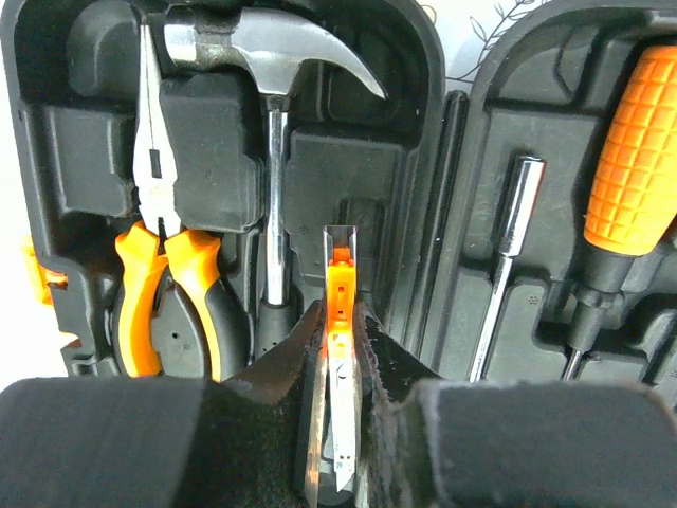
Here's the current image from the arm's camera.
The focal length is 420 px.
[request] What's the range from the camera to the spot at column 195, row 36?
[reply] The depth is 0.130 m.
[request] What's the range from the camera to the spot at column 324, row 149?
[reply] The depth is 0.138 m.
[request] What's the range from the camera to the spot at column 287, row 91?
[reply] The depth is 0.134 m.
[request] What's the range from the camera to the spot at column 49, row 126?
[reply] The depth is 0.145 m.
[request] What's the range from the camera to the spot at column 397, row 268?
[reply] The depth is 0.147 m.
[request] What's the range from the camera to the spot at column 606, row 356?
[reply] The depth is 0.157 m.
